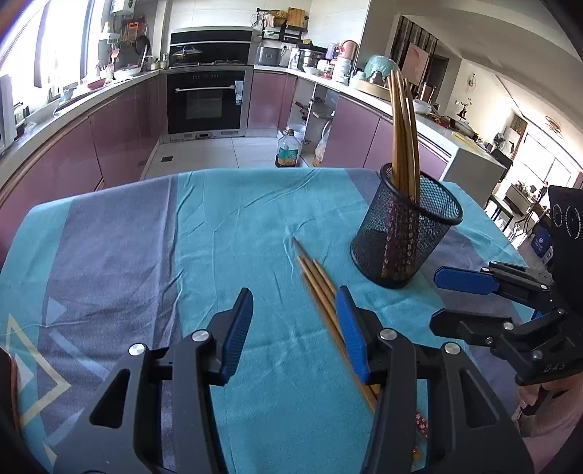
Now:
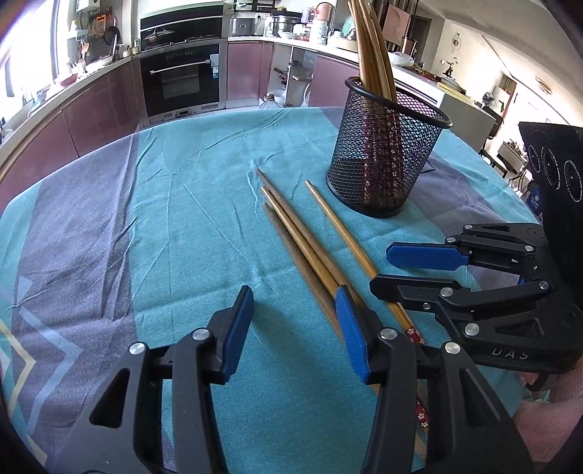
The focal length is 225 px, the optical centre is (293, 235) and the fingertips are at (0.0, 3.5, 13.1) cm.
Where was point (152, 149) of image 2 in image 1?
[192, 198]
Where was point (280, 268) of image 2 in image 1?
[312, 331]
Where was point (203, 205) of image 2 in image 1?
[246, 269]
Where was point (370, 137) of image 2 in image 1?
[393, 223]
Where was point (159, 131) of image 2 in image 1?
[197, 178]
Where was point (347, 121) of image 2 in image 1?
[375, 205]
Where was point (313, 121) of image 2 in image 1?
[340, 184]
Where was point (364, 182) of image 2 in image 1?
[383, 260]
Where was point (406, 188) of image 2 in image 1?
[416, 265]
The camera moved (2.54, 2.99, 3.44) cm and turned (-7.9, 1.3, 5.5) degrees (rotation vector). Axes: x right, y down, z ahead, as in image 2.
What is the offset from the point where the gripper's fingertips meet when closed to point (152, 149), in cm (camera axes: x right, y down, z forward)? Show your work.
Match in image 1: (192, 198)
Lens distortion: too large to triangulate
Depth ≈ 19.8 cm
Right of the camera ≈ -15.4 cm
Down from the camera ≈ -9.4 cm
Offset = (right, down, depth) − fingertips = (-15.4, -9.4, 19.8) − (0.0, 3.5, 13.1) = (-15.4, -12.9, 6.7) cm
Is that point where the fingertips would close? no
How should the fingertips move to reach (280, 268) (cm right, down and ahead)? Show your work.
Match in image 1: (312, 331)
Lens distortion: too large to triangulate
Depth ≈ 13.9 cm
Right of the camera = (x − centre x) × depth ÷ focal length = (280 − 293) × 13.9 ÷ 225 = -0.8 cm
Down from the camera = (y − centre y) × depth ÷ focal length = (268 − 235) × 13.9 ÷ 225 = 2.0 cm
Offset = (right, down, depth) − fingertips = (-0.8, 2.0, 13.9) − (0.0, 3.5, 13.1) = (-0.8, -1.5, 0.8) cm
Is that point where the fingertips would close? maybe
